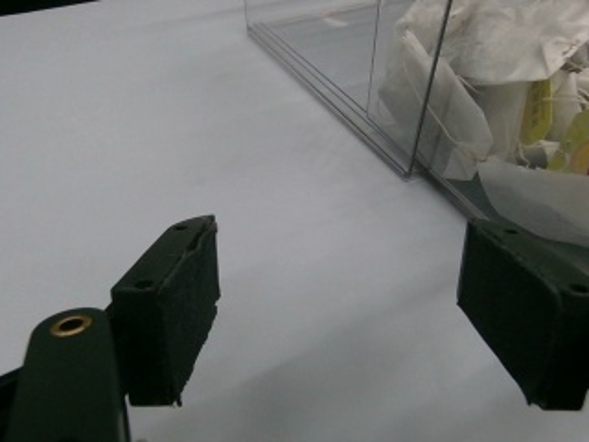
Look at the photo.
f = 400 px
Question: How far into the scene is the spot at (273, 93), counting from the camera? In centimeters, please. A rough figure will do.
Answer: The depth is 23 centimeters.

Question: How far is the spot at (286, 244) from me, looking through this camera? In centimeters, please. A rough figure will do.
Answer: The depth is 15 centimeters.

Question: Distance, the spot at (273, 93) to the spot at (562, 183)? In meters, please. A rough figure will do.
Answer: It's about 0.16 meters.

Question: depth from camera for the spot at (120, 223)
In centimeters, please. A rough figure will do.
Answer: Estimated at 16 centimeters.

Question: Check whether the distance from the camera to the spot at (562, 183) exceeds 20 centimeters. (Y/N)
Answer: N.

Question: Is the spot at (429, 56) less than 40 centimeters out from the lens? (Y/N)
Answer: Y.

